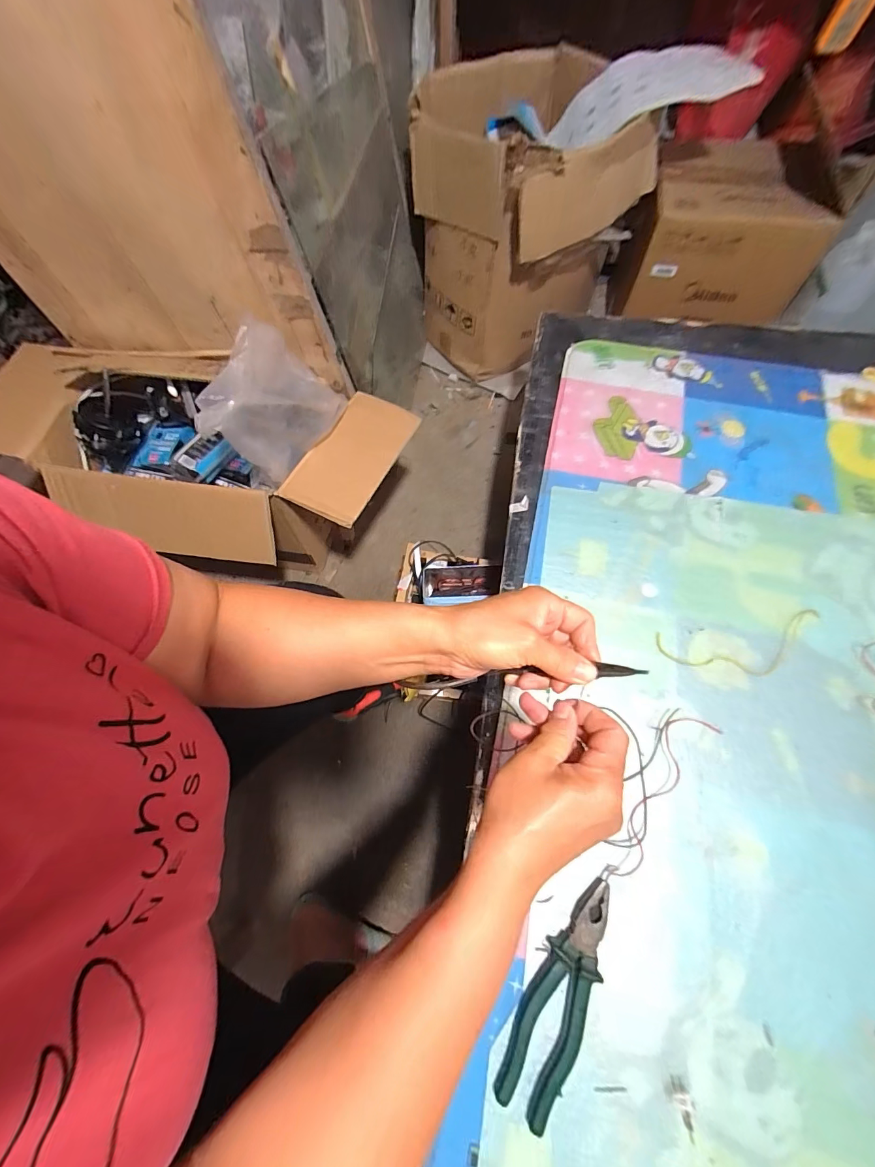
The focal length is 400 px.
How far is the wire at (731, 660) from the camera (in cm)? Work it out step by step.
Edges: (656, 646), (818, 618)
Actual size parallel to the image plane ≈ 21.5 cm
Size in the image = √((818 − 656)² + (646 − 618)²) = 164 px
Distance = focal length × actual size / size in the image = 400 × 21.5 / 164 = 52.4 cm
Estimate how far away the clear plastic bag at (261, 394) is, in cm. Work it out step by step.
Edges: (237, 333), (341, 414)
Actual size parallel to the image plane ≈ 19.4 cm
Size in the image = √((341 − 237)² + (414 − 333)²) = 132 px
Distance = focal length × actual size / size in the image = 400 × 19.4 / 132 = 58.8 cm
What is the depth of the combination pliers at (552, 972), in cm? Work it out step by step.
Edges: (607, 881), (528, 1123)
Actual size parallel to the image plane ≈ 24.0 cm
Size in the image = √((607 − 528)² + (1123 − 881)²) = 255 px
Distance = focal length × actual size / size in the image = 400 × 24.0 / 255 = 37.6 cm
